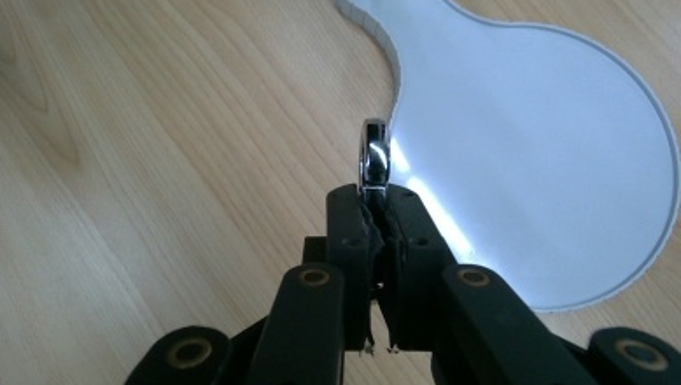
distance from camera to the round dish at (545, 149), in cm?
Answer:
21.9 cm.
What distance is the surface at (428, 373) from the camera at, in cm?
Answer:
21.2 cm.
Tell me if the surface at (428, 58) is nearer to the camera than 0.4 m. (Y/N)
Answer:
Y.
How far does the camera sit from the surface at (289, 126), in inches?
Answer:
9.1 in.
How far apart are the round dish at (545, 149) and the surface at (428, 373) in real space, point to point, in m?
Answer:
0.144 m.
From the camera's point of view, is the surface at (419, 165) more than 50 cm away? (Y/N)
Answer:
N.
